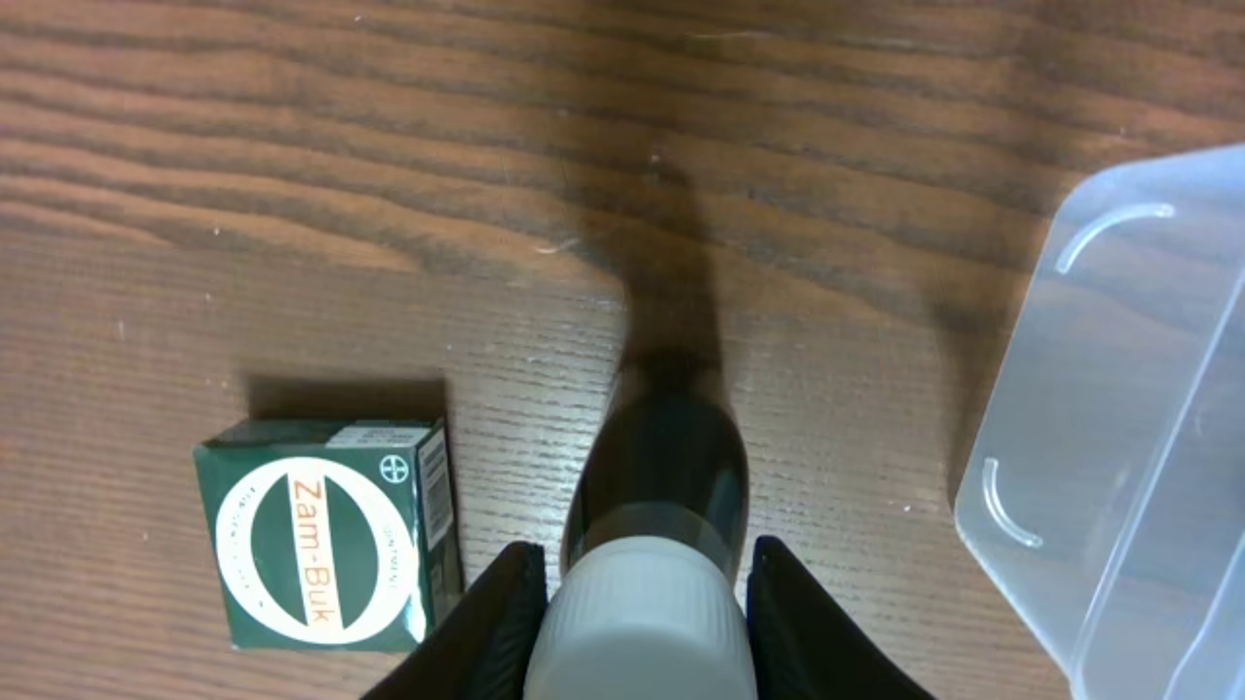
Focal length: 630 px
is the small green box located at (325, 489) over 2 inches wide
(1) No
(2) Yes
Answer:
(2) Yes
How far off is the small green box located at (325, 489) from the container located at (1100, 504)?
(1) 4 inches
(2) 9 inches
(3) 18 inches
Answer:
(2) 9 inches
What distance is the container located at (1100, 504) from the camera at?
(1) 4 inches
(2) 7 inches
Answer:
(2) 7 inches
